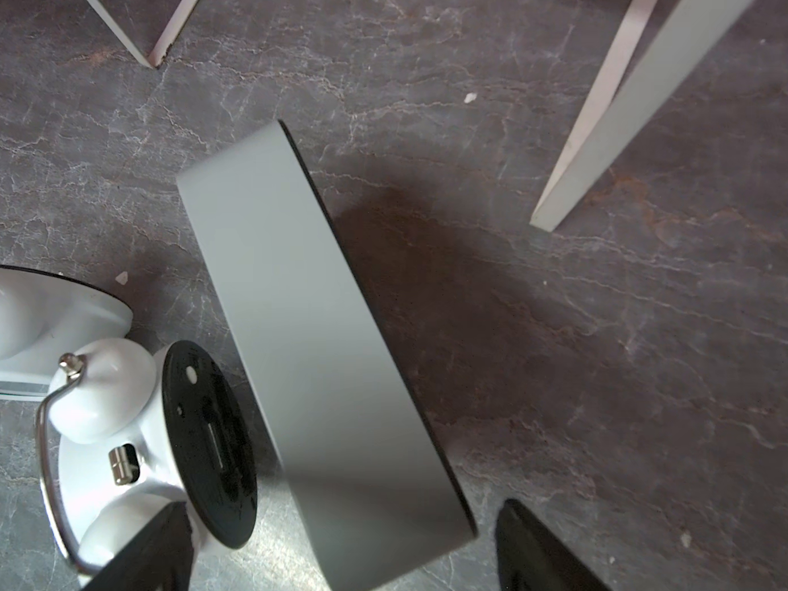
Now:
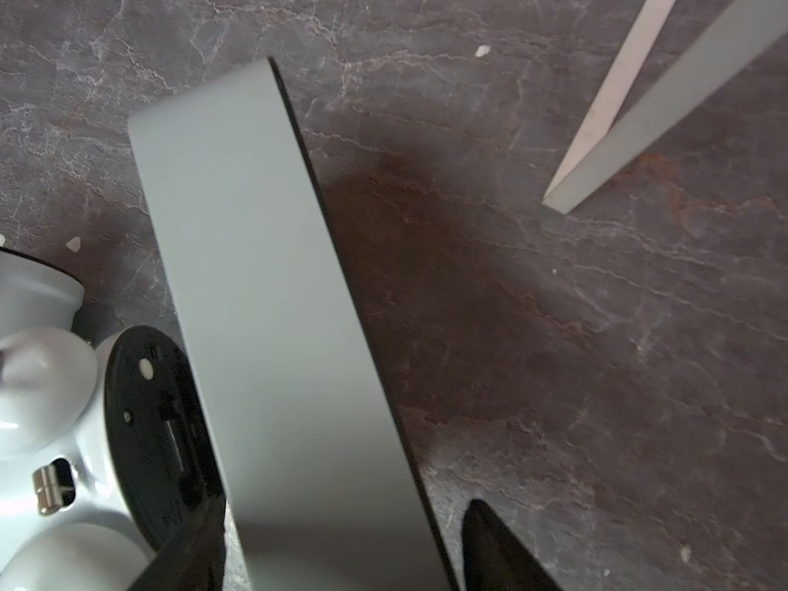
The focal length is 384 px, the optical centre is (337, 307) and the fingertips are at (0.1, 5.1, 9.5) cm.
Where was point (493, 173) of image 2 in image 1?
[485, 200]
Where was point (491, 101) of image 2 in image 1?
[480, 139]
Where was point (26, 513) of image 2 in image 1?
[103, 487]
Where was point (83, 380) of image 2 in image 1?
[146, 380]
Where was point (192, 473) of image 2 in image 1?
[230, 469]
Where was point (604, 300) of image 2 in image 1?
[592, 306]
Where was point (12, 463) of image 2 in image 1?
[91, 445]
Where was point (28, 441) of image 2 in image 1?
[105, 427]
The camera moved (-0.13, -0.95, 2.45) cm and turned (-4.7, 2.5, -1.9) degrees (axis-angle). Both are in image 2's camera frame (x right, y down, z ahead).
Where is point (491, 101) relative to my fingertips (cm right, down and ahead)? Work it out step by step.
In image 1: (480, 139)
Lens distortion: small, but non-square pixels can throw off triangulation
Depth ≈ 19.4 cm
Right of the camera ≈ 7.8 cm
Down from the camera ≈ -9.7 cm
Offset = (right, down, depth) − fingertips = (7.8, -9.7, 19.4) − (0.1, 5.1, 9.5) = (7.7, -14.8, 9.9) cm
Between the fingers? no
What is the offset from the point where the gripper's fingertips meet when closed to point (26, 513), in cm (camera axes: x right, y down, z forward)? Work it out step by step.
In image 1: (103, 487)
Lens distortion: small
With the camera's turn undone = (103, 487) rotated by (4.7, -2.5, 1.9) degrees = (82, 446)
Disparity in y = 446 − 513 = -67 px
Pixels from centre = 446 − 307 = 139 px
Depth = (focal length × move down − pixels from centre × move ahead) / disparity = (384 × (-0.95) − 139 × 2.45) / (-67) = (-364.8 − 340.55) / (-67) = -705.35 / (-67) = 10.5 cm
Right of the camera ≈ -8.5 cm
Down from the camera ≈ 5.3 cm
Offset = (right, down, depth) − fingertips = (-8.5, 5.3, 10.5) − (0.1, 5.1, 9.5) = (-8.6, 0.2, 1.0) cm
Between the fingers? no
